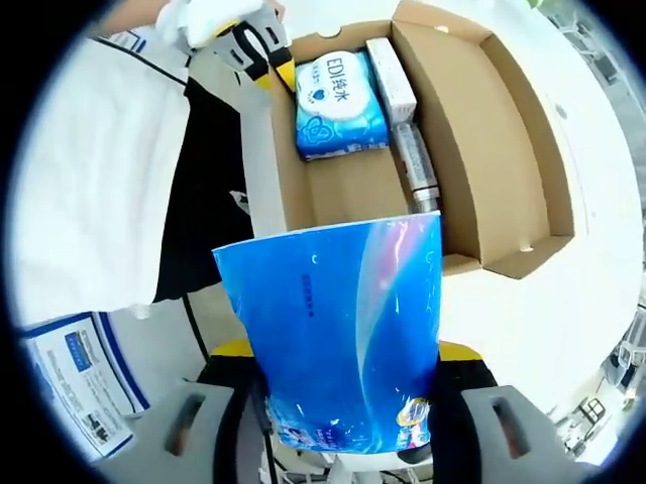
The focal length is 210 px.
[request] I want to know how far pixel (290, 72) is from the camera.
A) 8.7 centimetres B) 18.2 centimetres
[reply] B) 18.2 centimetres
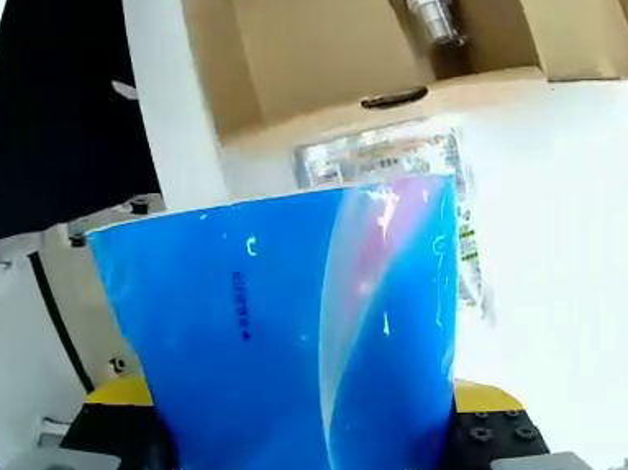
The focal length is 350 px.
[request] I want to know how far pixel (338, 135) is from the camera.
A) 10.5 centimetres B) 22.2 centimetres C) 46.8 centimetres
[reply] B) 22.2 centimetres
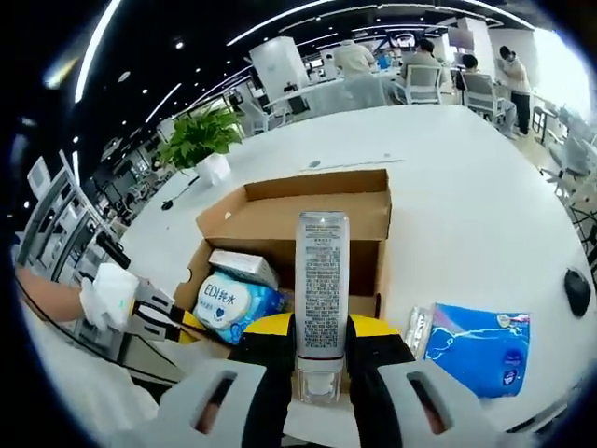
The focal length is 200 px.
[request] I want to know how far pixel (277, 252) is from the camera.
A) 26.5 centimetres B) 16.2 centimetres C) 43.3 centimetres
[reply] A) 26.5 centimetres
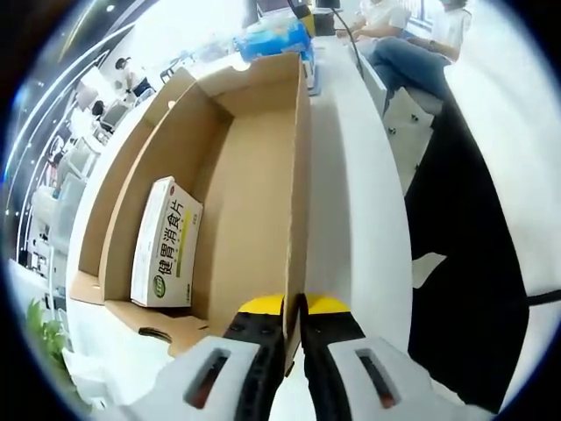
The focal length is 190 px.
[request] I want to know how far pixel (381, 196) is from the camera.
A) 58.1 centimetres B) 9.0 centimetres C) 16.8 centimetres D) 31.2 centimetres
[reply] C) 16.8 centimetres
